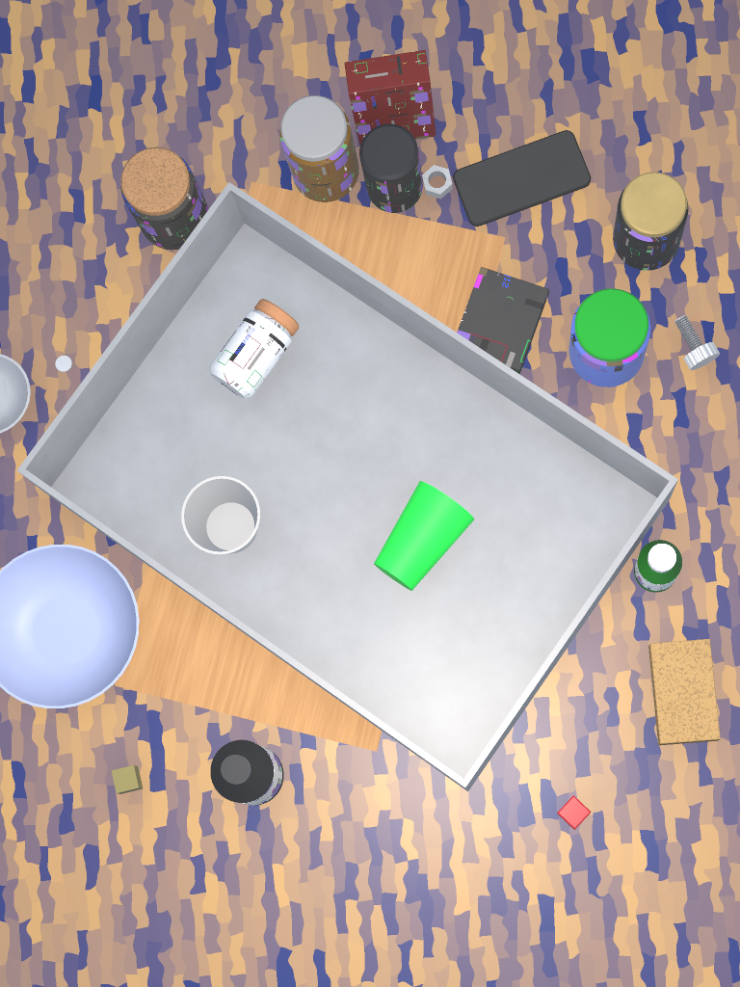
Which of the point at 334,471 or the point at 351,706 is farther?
the point at 334,471

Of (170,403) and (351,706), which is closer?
(351,706)

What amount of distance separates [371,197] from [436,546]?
1.398 ft

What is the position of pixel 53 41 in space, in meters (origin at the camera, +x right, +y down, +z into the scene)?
(-0.383, -0.547, 2.388)

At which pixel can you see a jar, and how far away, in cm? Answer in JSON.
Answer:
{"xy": [163, 197], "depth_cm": 219.9}

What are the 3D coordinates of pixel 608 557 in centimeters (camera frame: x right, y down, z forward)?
(26.9, 7.2, 222.2)

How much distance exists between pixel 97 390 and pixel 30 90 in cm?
41.5

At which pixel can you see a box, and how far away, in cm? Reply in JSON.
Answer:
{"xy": [503, 316], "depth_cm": 226.4}

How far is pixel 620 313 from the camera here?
2150 mm

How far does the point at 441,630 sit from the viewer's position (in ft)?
7.285

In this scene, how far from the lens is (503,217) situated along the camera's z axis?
2.305m

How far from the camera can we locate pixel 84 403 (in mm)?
2210

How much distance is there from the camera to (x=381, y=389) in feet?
7.469

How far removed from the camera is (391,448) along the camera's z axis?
2263 mm

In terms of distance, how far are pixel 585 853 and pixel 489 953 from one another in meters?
0.151

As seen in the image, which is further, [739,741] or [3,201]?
[3,201]

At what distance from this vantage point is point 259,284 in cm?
231.0

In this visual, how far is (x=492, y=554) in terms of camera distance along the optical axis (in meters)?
2.232

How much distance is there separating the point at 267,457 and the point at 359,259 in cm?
25.8
